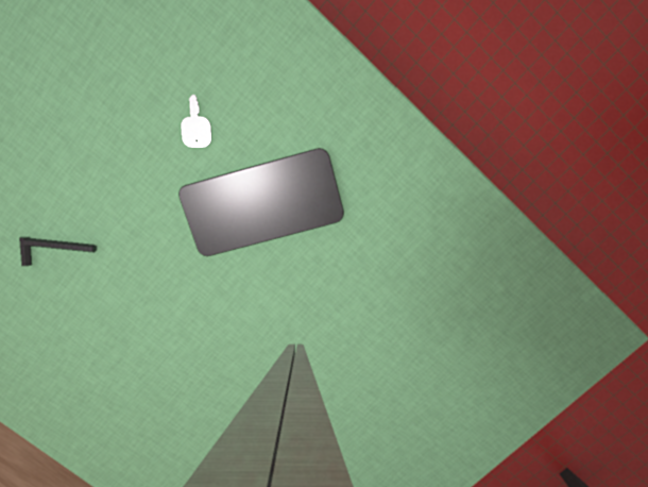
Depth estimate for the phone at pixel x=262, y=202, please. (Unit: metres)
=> About 0.360 metres.
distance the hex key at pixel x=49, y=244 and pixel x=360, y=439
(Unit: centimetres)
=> Close to 40.9 centimetres.
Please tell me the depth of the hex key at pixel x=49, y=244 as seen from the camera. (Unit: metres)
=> Approximately 0.377 metres.
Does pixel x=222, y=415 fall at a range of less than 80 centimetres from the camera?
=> Yes
